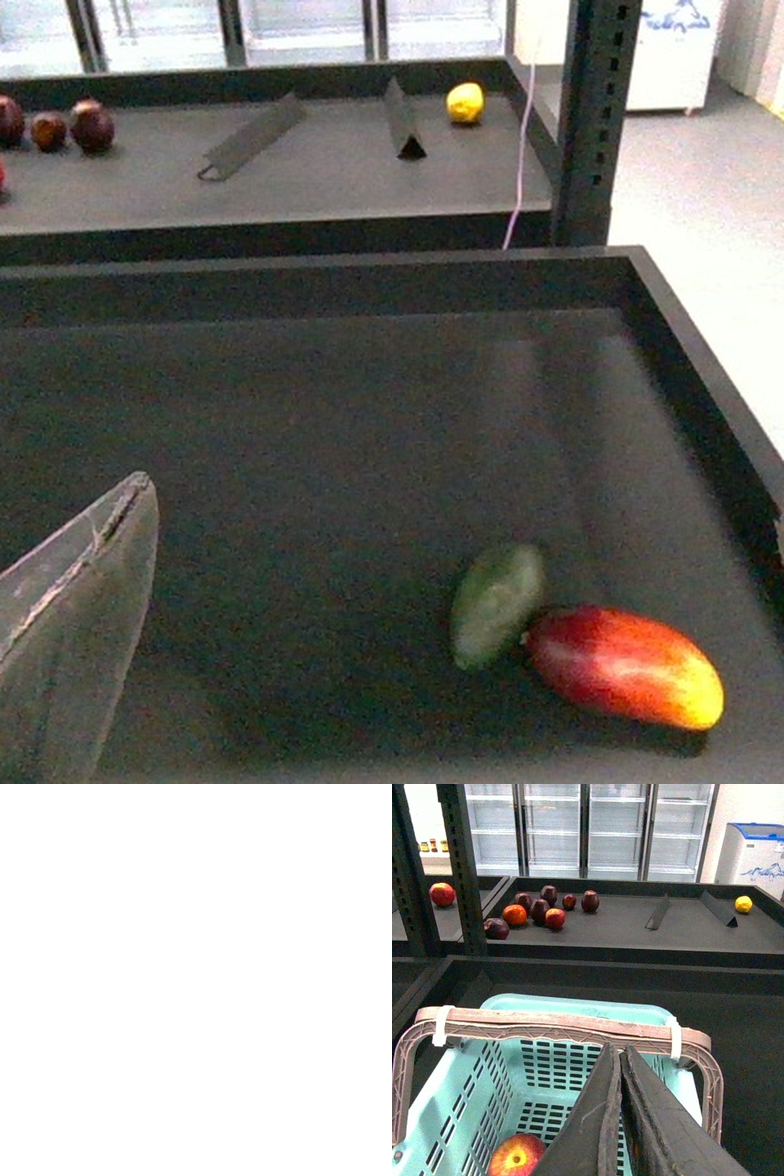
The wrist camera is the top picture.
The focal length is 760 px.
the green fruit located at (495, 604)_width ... 52 mm.
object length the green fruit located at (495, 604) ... 96 mm.
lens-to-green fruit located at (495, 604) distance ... 495 mm.
